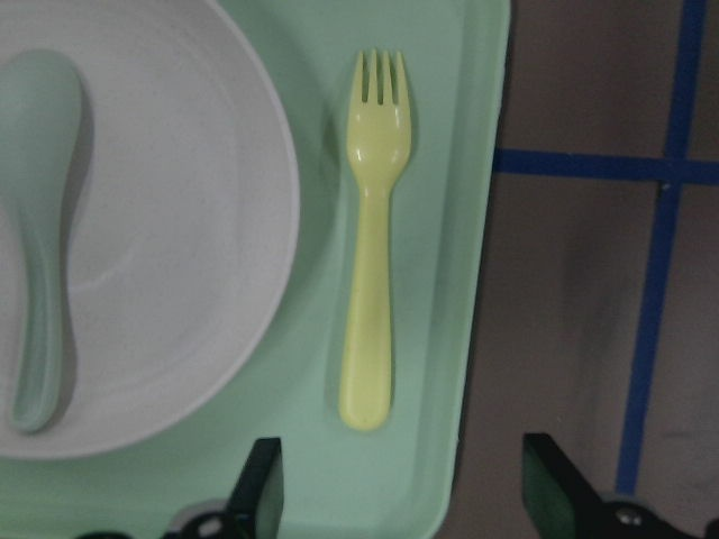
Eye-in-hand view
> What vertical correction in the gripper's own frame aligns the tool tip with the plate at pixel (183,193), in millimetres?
85 millimetres up
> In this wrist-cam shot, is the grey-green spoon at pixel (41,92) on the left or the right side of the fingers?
left
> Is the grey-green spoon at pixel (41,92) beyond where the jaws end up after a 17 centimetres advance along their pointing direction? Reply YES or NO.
NO
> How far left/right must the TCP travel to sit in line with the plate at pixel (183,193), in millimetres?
96 millimetres left
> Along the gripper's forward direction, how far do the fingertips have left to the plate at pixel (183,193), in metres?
0.093 metres
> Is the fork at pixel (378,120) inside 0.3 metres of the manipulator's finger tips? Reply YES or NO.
YES
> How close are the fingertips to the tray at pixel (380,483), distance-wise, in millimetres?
114 millimetres
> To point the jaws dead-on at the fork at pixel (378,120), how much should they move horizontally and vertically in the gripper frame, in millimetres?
6 millimetres left and 117 millimetres up
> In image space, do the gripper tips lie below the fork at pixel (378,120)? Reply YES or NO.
YES
